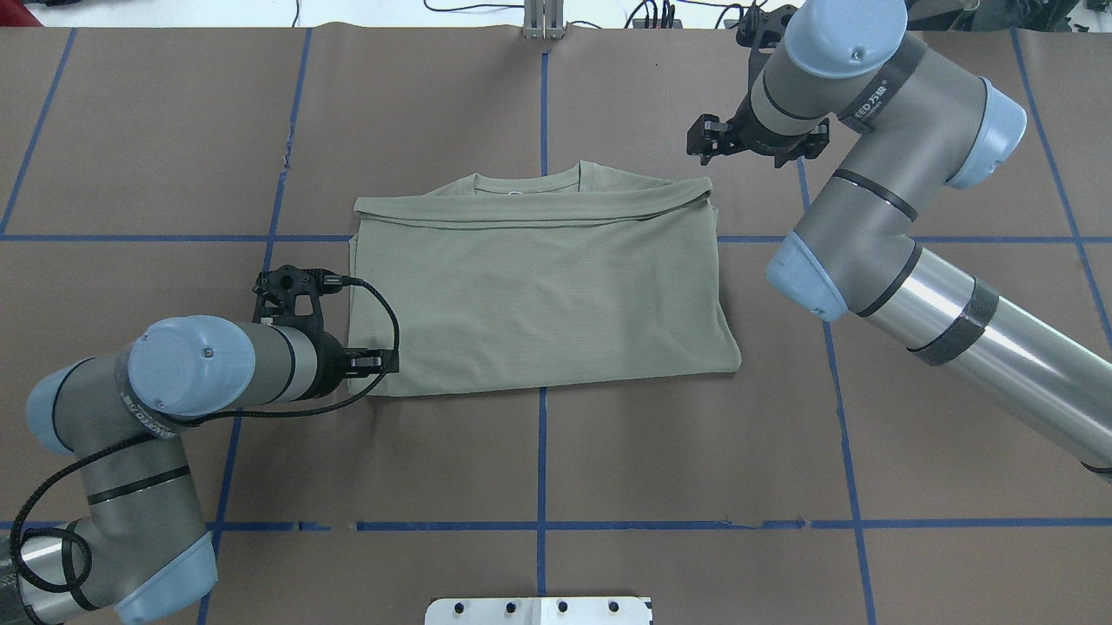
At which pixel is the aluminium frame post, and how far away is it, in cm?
(543, 18), 99.0 cm
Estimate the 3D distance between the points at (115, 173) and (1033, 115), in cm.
145.8
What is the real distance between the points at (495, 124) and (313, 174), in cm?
29.3
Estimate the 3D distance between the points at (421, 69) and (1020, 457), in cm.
104.8
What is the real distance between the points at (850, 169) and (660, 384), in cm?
40.6
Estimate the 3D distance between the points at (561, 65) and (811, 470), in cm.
73.6
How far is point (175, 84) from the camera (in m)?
0.989
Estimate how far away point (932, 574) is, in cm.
74.5
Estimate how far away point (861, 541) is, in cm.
75.8
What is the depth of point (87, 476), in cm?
48.3
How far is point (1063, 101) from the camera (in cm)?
99.9
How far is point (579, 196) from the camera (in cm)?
90.5
